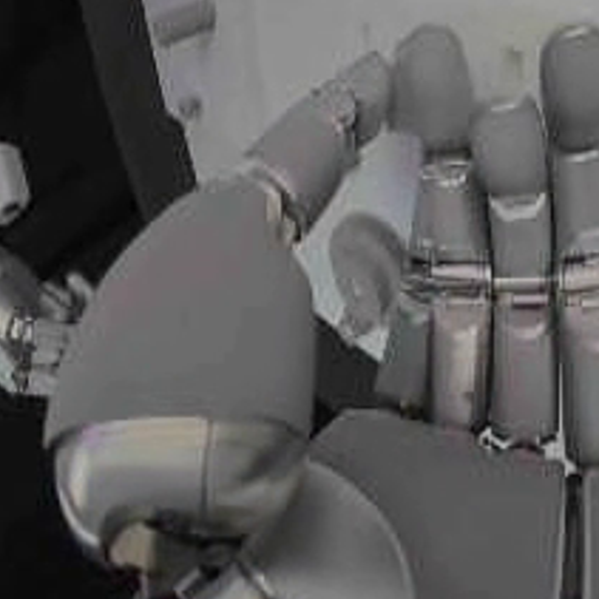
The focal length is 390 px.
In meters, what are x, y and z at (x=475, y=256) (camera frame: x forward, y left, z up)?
(0.097, -0.047, 0.008)

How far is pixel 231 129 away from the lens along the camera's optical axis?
248 mm

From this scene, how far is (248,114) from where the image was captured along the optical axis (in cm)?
22.7

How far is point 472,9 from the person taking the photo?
10.3 cm

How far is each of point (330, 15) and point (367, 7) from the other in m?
0.022

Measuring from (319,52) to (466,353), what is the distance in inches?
5.32

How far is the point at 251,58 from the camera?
0.205 metres

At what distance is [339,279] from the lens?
229 millimetres

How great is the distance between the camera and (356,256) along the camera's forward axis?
21.3 cm

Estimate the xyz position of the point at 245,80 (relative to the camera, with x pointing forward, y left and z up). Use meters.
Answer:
(0.212, 0.034, 0.101)

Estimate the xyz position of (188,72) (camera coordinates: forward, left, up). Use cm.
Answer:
(25.2, 8.3, 12.5)

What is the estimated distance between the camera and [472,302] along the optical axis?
0.097 meters

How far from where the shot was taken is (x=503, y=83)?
10.9 centimetres

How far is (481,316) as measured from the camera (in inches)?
3.78

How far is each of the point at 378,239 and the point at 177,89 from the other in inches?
7.51
